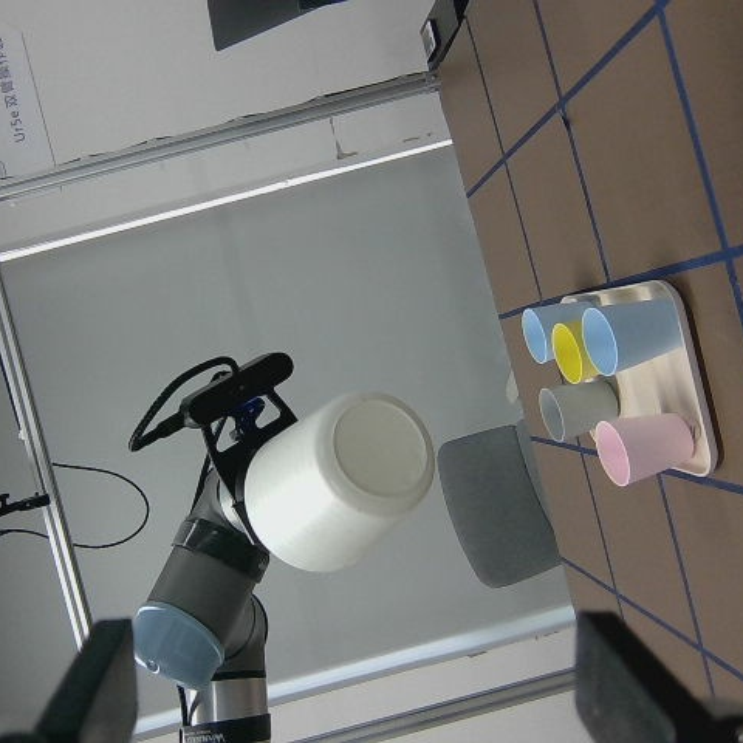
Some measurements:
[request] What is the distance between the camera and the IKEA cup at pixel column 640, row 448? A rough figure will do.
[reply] 79 centimeters
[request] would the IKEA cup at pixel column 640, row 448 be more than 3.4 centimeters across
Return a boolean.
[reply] True
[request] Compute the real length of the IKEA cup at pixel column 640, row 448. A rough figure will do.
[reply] 10 centimeters
